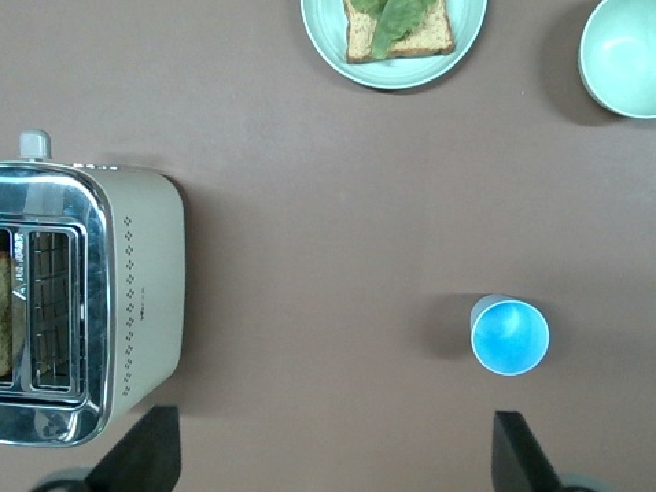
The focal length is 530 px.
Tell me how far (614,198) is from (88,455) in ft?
2.303

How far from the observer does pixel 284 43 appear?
23.63 inches

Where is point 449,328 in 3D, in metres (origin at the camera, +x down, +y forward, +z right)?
(0.096, 0.611, 0.142)

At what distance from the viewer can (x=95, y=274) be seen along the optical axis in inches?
18.41

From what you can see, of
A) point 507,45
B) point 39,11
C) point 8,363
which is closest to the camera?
point 8,363

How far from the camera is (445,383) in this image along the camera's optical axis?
0.619 meters

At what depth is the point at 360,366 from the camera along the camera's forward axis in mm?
630

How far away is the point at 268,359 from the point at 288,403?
0.059m

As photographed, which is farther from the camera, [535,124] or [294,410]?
[294,410]

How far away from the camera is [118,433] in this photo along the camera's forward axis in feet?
2.226

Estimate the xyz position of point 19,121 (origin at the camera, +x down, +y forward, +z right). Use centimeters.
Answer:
(-14.7, 65.1, -36.2)

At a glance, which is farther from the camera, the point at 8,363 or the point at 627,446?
the point at 627,446

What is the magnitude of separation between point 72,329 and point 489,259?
426 mm

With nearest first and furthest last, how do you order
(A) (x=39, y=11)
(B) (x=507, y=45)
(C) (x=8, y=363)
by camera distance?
(C) (x=8, y=363), (B) (x=507, y=45), (A) (x=39, y=11)

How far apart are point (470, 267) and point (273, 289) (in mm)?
230

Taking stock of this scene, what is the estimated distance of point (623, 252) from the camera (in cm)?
57.5

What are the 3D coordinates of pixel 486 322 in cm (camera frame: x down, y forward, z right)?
(8.7, 59.2, 18.0)

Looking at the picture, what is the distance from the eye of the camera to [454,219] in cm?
59.7

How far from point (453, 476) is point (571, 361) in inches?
7.75

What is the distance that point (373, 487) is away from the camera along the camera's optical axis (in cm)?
64.3

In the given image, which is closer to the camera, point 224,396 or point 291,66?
point 291,66

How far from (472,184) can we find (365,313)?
193 mm

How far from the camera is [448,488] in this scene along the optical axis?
0.632 meters
